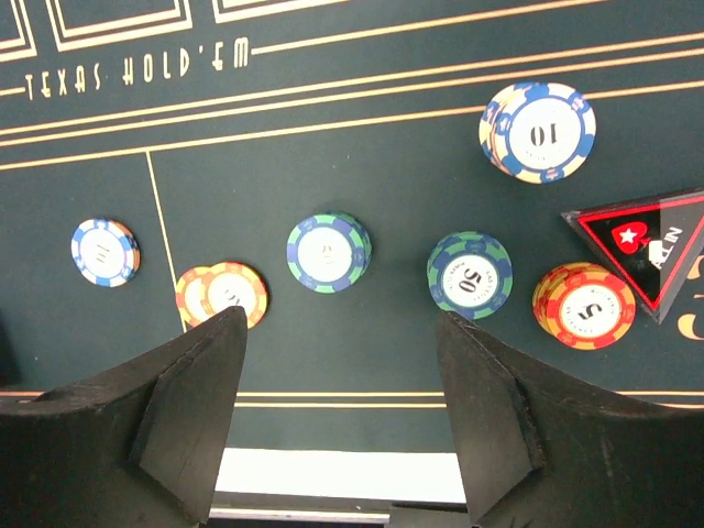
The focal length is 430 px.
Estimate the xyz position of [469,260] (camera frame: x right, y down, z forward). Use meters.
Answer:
(0.057, -0.001, 0.207)

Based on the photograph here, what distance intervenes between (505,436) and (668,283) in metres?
0.17

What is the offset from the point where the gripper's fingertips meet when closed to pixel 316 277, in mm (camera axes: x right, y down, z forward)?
(-14, -11, 69)

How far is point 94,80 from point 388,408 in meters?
0.24

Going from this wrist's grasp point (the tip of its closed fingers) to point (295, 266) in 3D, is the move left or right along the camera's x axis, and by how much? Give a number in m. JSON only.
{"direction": "left", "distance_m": 0.024}

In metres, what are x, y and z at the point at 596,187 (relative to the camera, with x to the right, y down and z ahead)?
(0.116, -0.035, 0.202)

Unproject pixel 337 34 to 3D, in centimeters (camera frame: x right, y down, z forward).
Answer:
(-0.6, -10.8, 20.4)

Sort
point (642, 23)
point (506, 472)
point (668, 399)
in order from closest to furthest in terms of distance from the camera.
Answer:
point (506, 472), point (642, 23), point (668, 399)

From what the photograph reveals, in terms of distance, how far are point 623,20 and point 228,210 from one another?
20.5cm

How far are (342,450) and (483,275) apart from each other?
0.463 feet

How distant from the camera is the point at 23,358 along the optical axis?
28.8 cm

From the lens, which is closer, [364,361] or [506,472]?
[506,472]

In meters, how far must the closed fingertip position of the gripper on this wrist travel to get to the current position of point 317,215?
0.08

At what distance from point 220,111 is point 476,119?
129mm

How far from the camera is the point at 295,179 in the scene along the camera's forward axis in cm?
22.6

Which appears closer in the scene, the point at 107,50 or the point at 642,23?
the point at 642,23

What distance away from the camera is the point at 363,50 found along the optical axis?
0.20 metres

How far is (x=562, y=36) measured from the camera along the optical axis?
0.620 ft

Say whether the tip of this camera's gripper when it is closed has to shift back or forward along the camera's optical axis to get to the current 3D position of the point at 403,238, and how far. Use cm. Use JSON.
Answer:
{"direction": "forward", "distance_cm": 7.5}

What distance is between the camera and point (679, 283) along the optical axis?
201 millimetres

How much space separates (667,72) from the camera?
0.610ft

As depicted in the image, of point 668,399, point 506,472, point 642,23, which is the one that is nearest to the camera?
point 506,472

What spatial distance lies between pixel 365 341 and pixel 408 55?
0.15m

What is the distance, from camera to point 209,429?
0.11m

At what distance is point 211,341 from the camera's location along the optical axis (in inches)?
4.35

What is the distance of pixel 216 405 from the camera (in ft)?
0.38

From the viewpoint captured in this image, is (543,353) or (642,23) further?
(543,353)
